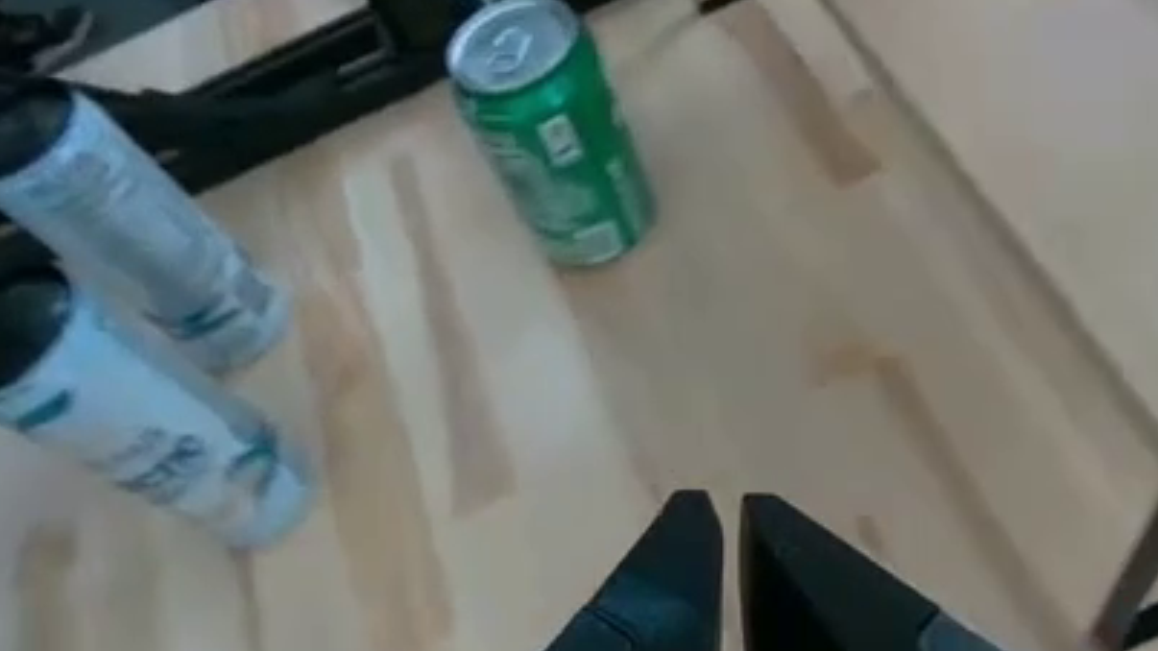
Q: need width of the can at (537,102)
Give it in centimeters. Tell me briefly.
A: Somewhere near 6.0 centimetres.
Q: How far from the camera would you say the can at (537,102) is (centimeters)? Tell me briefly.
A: Around 37.3 centimetres.
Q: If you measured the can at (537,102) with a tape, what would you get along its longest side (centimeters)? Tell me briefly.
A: Maybe 12.5 centimetres.
